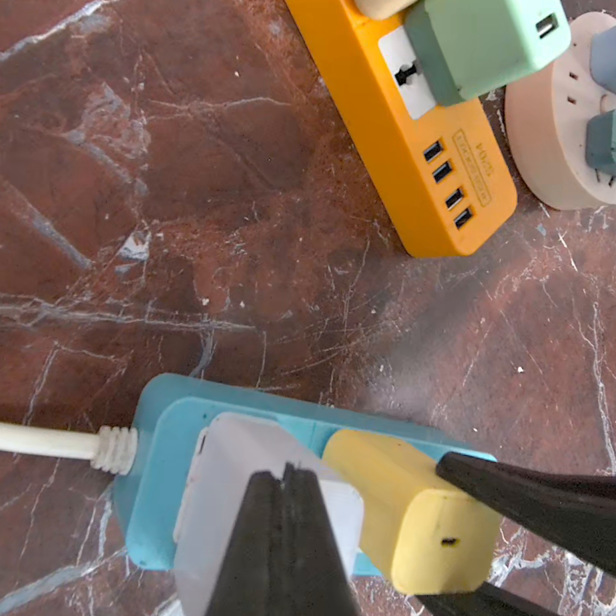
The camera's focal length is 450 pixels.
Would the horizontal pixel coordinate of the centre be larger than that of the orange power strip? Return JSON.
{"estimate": "no"}

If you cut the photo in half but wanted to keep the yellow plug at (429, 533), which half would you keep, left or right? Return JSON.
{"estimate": "right"}

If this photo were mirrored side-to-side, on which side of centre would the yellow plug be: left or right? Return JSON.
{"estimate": "left"}

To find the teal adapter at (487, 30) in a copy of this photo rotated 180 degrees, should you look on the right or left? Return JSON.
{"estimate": "left"}

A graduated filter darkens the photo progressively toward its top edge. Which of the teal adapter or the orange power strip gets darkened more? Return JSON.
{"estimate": "the teal adapter"}

